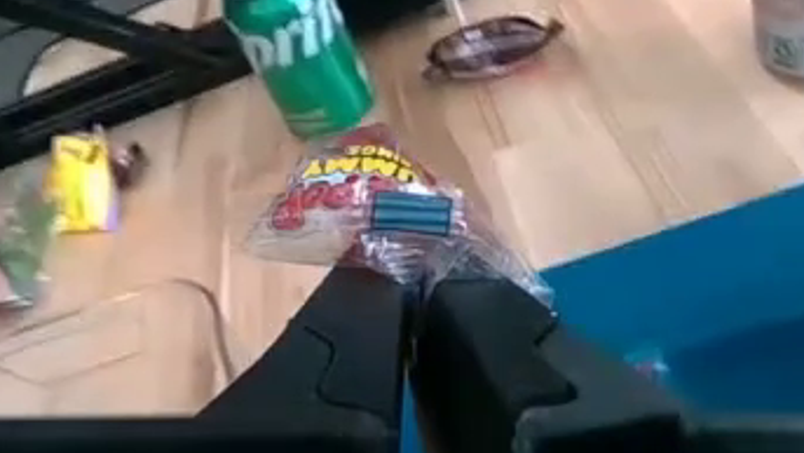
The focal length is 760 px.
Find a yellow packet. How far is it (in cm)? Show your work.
Position in the image: (80, 181)
Endpoints: (82, 134), (82, 231)
Apparent size = 231 - 134 = 97 px
Physical size: about 7.4 cm
Depth = focal length * physical size / apparent size = 760 * 7.4 / 97 = 58.0 cm
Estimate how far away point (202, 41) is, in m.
0.608
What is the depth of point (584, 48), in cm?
48.2
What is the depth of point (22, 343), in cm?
48.3
